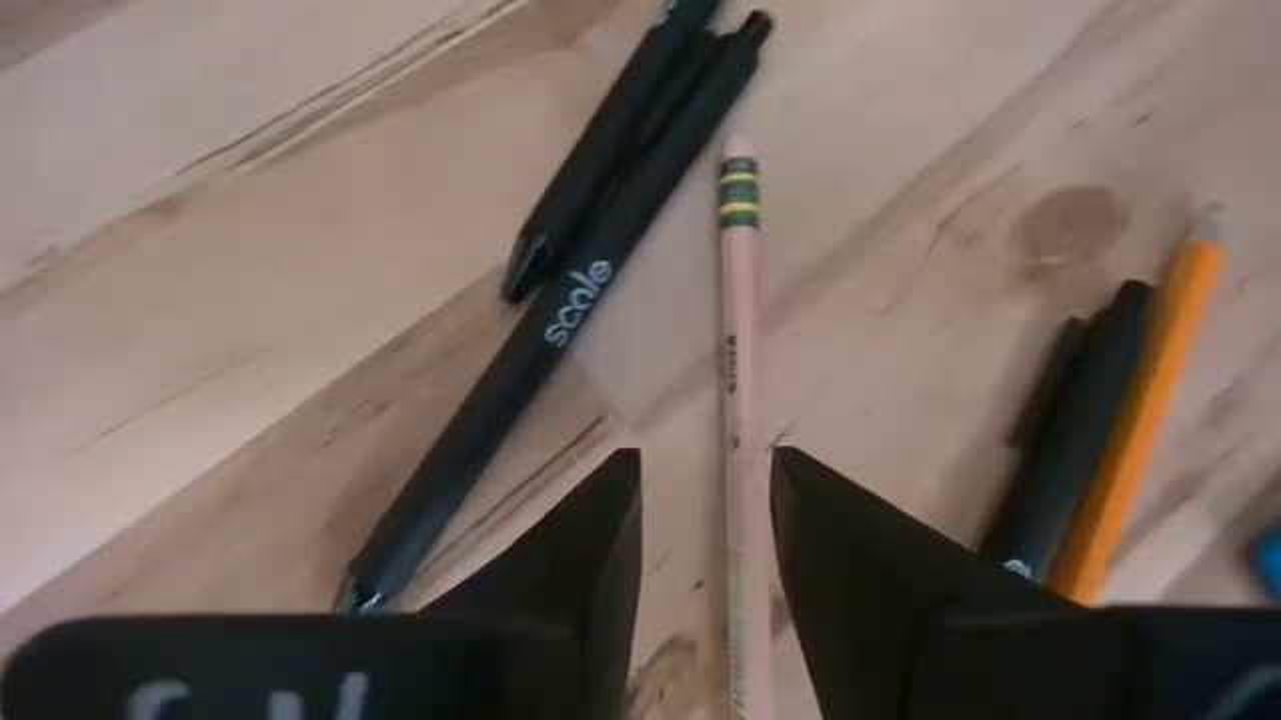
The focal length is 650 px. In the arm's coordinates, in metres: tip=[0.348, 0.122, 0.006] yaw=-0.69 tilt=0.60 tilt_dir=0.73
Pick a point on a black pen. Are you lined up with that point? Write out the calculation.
Black pen: at (411, 527)
Where the gripper would land if lowered vertically: (701, 478)
Offset right in the picture ≈ -0.050 m
Offset up in the picture ≈ -0.009 m
Picture right, in the arm's axes = (cos(yaw), sin(yaw)) = (cos(-0.69), sin(-0.69)) = (0.771, -0.637)
Picture up, in the arm's axes = (-sin(yaw), cos(yaw)) = (0.637, 0.771)
Move = offset right × picture right + offset up × picture up = -0.050 × (0.771, -0.637) + (-0.009) × (0.637, 0.771) = (-0.044, 0.025) m
Goal = tip + move = (0.348, 0.122) + (-0.044, 0.025) = (0.304, 0.147) m
Length of the move = √((-0.044)² + 0.025²) = 0.051 m
Lined up (within 0.02 m)? 0.051 ≥ 0.02, so no
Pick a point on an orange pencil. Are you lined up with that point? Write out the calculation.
Orange pencil: at (1101, 519)
Where the gripper would land if lowered vertically: (701, 478)
Offset right in the picture ≈ 0.077 m
Offset up in the picture ≈ -0.007 m
Picture right, in the arm's axes = (cos(yaw), sin(yaw)) = (cos(-0.69), sin(-0.69)) = (0.771, -0.637)
Picture up, in the arm's axes = (-sin(yaw), cos(yaw)) = (0.637, 0.771)
Move = offset right × picture right + offset up × picture up = 0.077 × (0.771, -0.637) + (-0.007) × (0.637, 0.771) = (0.055, -0.054) m
Goal = tip + move = (0.348, 0.122) + (0.055, -0.054) = (0.403, 0.068) m
Length of the move = √(0.055² + (-0.054)²) = 0.077 m
Lined up (within 0.02 m)? 0.077 ≥ 0.02, so no
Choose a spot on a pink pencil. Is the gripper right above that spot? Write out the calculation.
Pink pencil: at (741, 191)
Where the gripper would land if lowered vertically: (701, 478)
Offset right in the picture ≈ 0.008 m
Offset up in the picture ≈ 0.057 m
Picture right, in the arm's axes = (cos(yaw), sin(yaw)) = (cos(-0.69), sin(-0.69)) = (0.771, -0.637)
Picture up, in the arm's axes = (-sin(yaw), cos(yaw)) = (0.637, 0.771)
Move = offset right × picture right + offset up × picture up = 0.008 × (0.771, -0.637) + 0.057 × (0.637, 0.771) = (0.042, 0.039) m
Goal = tip + move = (0.348, 0.122) + (0.042, 0.039) = (0.390, 0.161) m
Length of the move = √(0.042² + 0.039²) = 0.057 m
Lined up (within 0.02 m)? 0.057 ≥ 0.02, so no
